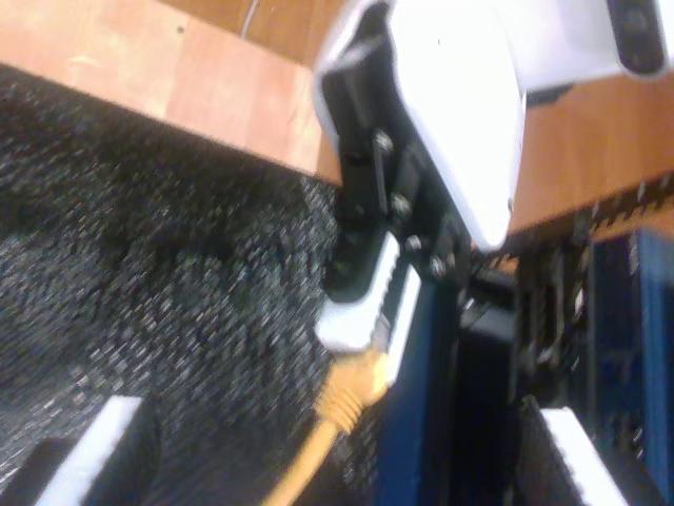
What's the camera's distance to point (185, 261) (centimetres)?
53.9 centimetres
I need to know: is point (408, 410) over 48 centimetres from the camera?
Yes
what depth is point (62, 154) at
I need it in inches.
19.9 inches
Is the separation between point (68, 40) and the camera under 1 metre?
Yes
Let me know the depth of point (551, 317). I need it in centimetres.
53.6 centimetres
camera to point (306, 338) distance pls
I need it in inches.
22.9 inches
